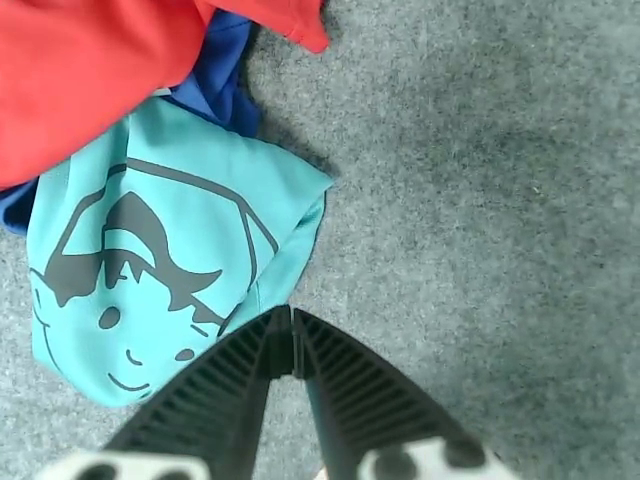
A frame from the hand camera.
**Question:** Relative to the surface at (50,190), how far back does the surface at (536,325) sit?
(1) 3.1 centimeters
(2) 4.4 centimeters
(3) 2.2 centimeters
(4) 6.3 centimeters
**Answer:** 2

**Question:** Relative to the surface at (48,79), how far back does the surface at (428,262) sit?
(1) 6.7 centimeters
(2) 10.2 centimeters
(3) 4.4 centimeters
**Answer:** 1

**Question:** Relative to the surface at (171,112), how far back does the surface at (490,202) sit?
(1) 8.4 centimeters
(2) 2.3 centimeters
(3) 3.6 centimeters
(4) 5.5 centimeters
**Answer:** 3

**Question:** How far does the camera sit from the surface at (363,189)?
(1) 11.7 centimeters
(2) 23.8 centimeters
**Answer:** 2

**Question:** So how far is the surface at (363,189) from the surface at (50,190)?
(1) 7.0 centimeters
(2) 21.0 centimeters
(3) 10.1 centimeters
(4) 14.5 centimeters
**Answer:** 4

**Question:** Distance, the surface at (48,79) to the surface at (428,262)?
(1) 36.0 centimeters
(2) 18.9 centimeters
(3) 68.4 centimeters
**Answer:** 2

